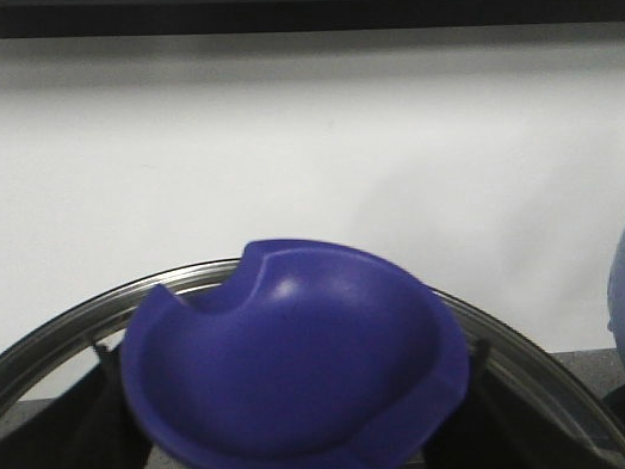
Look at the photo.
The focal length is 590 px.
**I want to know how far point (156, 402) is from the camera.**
0.090 meters, roughly.

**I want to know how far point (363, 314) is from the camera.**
0.115 meters, roughly.

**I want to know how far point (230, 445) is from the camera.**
0.093 meters, roughly.

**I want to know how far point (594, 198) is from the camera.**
0.473 meters, roughly.

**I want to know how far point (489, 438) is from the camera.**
0.085 meters, roughly.

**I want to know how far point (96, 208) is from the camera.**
0.417 meters, roughly.

